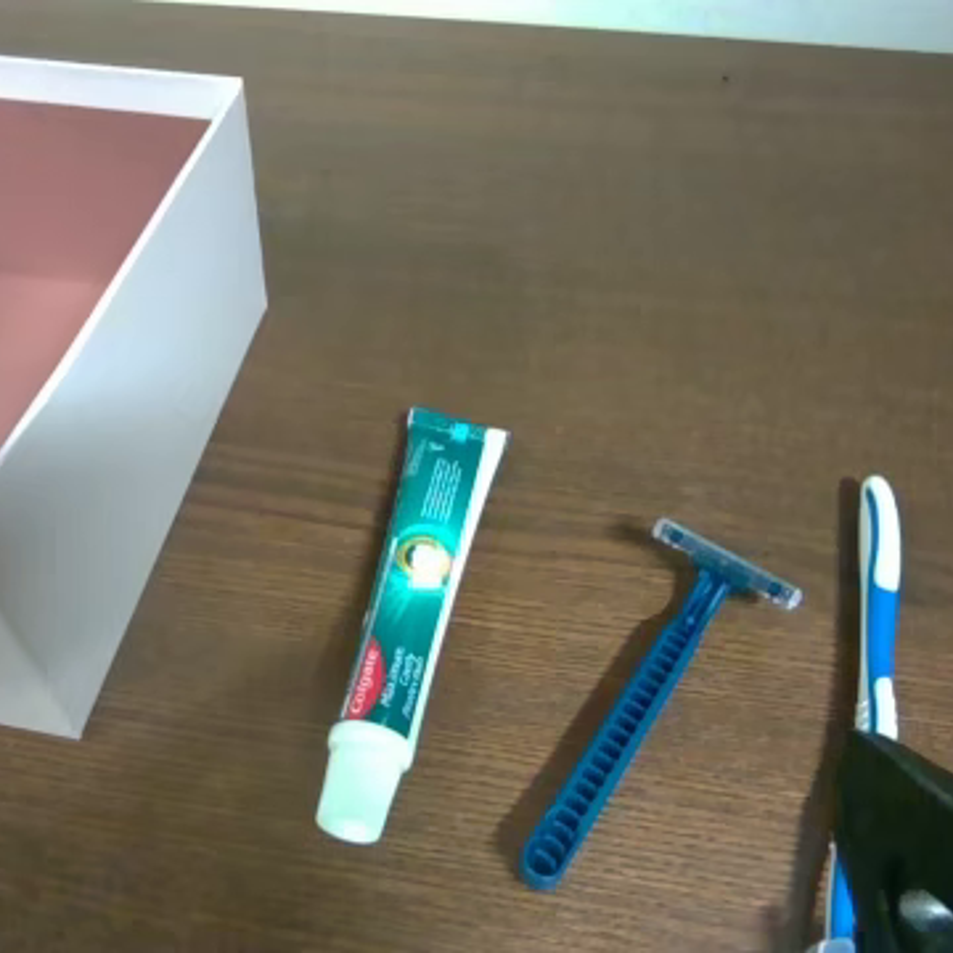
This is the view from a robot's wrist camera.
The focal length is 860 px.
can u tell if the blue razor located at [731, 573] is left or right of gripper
Right.

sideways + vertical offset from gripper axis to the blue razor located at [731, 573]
Right: 0.103 meters, down: 0.061 meters.

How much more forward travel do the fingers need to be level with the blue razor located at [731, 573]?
Roughly 0.147 meters.

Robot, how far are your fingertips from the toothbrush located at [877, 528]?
Roughly 0.230 meters.

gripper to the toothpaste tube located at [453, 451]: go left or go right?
Right.

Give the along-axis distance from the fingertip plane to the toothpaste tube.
Roughly 0.189 meters.

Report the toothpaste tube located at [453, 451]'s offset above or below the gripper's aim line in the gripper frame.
Down: 0.040 meters.

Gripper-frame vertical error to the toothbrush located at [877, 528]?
Down: 0.054 meters.

